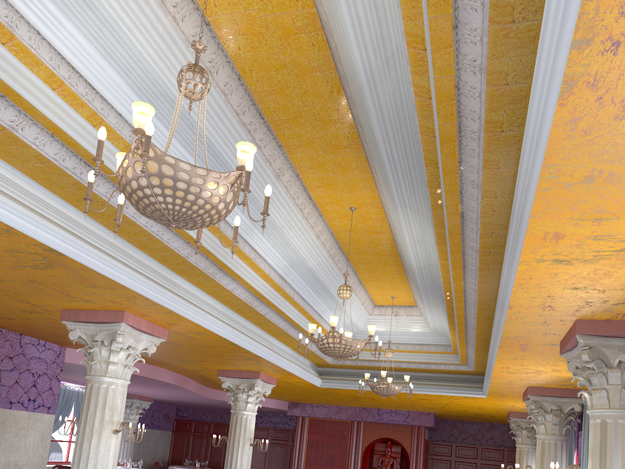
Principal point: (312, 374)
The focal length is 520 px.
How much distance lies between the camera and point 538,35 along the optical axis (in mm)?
2594

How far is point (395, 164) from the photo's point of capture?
16.5ft

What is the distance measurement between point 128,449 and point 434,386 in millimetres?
11103

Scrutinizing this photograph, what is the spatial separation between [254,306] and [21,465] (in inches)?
219

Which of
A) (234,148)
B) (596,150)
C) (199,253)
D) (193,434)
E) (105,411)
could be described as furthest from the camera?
(193,434)

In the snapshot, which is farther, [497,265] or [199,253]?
[199,253]

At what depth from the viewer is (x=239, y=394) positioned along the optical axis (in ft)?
38.1

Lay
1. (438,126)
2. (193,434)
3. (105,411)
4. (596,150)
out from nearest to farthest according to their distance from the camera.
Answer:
(596,150)
(438,126)
(105,411)
(193,434)

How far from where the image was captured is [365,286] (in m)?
10.3

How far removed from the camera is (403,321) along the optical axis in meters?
11.5

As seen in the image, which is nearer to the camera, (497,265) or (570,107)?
(570,107)

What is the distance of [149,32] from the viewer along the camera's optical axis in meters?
3.86

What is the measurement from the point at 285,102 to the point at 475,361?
7235 mm

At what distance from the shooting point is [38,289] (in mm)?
6288

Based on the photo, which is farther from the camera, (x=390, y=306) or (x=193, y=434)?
(x=193, y=434)

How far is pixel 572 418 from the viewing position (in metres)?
9.77

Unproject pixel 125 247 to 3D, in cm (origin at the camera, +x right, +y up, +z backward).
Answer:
(-216, 147, -604)

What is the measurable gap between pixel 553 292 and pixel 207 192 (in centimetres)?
324

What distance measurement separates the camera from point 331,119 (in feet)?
17.2

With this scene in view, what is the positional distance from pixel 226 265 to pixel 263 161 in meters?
1.51

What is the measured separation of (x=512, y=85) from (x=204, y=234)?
157 inches

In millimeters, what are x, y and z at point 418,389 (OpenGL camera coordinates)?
(2509, -351, -12385)

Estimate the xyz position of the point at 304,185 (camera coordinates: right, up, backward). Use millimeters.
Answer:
(-96, 2387, -6601)
